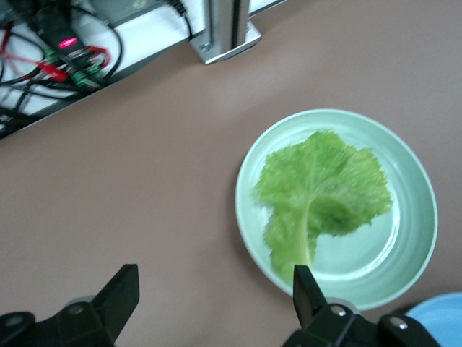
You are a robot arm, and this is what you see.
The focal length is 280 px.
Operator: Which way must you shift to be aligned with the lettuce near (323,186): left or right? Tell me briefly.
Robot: Looks like right.
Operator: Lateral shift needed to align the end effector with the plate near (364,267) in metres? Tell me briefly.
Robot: Estimate: 0.137 meters to the right.
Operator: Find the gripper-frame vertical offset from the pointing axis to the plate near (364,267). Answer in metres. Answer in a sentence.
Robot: The up/down move of the end effector in its own frame that lines it up with the plate near (364,267) is 0.035 meters down.
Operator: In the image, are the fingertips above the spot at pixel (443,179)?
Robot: No.
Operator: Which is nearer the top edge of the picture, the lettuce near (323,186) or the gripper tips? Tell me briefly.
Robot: The lettuce near (323,186) is closer to the top edge than the gripper tips.
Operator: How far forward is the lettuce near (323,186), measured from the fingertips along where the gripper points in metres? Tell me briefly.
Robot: 0.115 meters along the approach axis.
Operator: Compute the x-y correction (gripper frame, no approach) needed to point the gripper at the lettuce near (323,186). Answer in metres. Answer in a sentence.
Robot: You'd move 0.098 meters to the right and 0.043 meters up.
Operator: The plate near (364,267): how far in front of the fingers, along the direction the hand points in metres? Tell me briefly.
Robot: 0.101 meters ahead.
